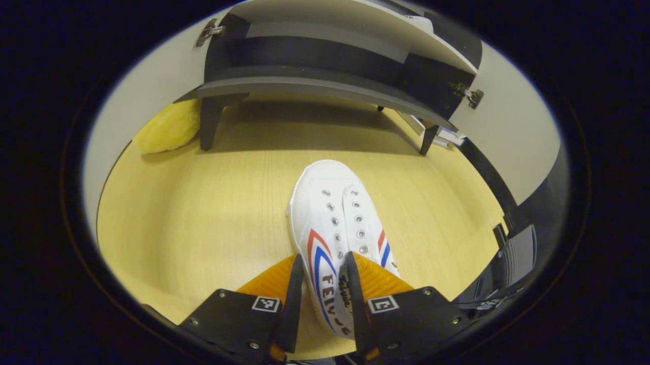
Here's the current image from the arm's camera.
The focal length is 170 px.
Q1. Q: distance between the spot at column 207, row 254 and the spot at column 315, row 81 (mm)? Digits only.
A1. 262

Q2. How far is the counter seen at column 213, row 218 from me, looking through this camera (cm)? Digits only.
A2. 15.3

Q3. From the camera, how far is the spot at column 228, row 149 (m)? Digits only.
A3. 0.221

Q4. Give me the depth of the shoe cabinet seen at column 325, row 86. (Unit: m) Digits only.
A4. 0.157

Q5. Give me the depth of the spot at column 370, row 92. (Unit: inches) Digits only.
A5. 7.6

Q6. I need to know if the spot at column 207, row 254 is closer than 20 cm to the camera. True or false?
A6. true

